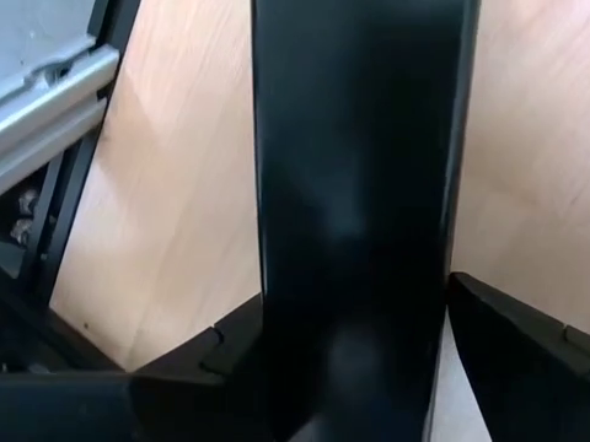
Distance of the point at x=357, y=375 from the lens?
3.1 in
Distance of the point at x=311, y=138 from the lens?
2.7 in
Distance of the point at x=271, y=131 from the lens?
2.7 in
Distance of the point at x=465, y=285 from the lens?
3.6 in
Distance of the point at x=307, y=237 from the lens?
2.9 in
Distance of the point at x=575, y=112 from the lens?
3.7 in
